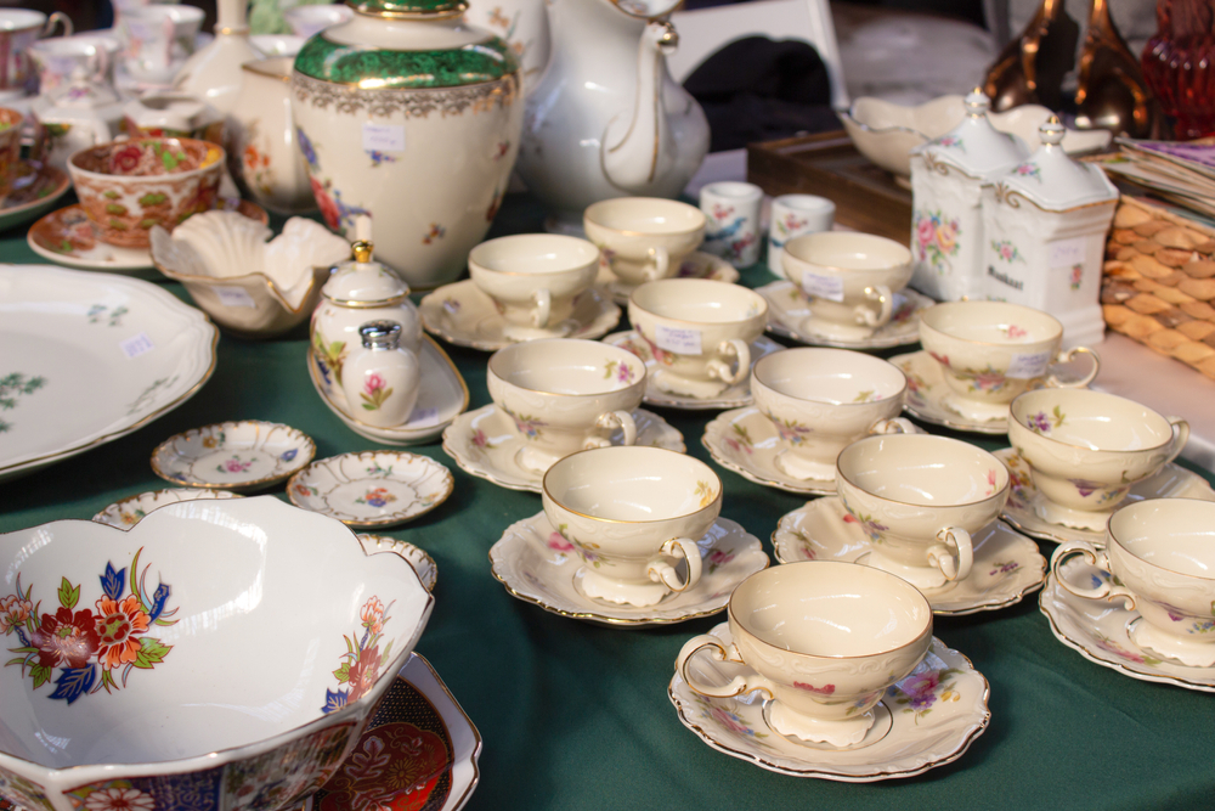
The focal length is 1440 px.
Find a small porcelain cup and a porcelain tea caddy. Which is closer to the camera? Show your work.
Small porcelain cup: at (819, 646), depth ≈ 63.3 cm
Porcelain tea caddy: at (1050, 236), depth ≈ 97.7 cm
Comparison: 63.3 < 97.7
Closer: small porcelain cup
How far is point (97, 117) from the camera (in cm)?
124.4
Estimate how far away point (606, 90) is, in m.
1.185
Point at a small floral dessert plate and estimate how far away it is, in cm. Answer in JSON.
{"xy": [886, 749], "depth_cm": 60.8}
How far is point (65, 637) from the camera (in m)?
0.610
